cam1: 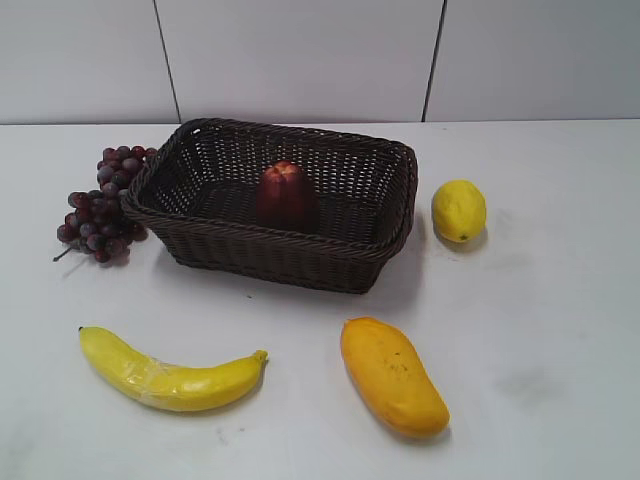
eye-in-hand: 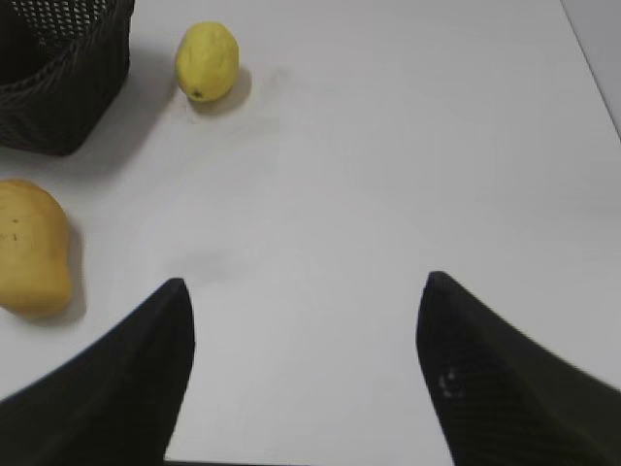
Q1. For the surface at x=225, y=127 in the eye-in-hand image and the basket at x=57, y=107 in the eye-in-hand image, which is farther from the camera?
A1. the surface at x=225, y=127 in the eye-in-hand image

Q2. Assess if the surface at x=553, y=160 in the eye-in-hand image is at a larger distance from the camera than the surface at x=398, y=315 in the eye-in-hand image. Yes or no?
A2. yes

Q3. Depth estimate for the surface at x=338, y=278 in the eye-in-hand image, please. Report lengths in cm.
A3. 36.9 centimeters

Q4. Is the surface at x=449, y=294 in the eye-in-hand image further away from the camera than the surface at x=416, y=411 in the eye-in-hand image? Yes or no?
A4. no

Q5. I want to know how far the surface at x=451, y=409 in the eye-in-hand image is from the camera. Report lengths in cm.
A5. 10.2 centimeters

